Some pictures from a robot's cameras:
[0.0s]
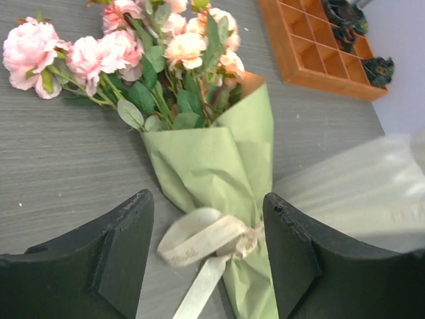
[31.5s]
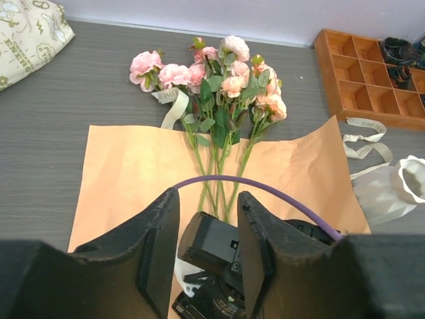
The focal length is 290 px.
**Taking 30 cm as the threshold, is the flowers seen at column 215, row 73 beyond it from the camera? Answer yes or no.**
yes

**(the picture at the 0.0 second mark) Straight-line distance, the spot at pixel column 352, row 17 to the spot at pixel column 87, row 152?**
73.5 cm

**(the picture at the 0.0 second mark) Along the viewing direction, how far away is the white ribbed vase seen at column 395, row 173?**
30.1 cm

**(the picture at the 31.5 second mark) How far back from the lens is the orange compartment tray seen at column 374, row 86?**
73.5 cm

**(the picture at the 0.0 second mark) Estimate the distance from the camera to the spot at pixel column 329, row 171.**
36.7 cm

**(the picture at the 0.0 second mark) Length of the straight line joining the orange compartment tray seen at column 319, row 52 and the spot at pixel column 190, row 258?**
52.8 cm

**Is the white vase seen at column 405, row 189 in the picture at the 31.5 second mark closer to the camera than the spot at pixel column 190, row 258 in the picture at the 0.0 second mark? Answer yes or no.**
no

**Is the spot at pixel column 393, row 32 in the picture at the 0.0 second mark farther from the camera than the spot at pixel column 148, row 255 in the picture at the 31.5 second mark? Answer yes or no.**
yes

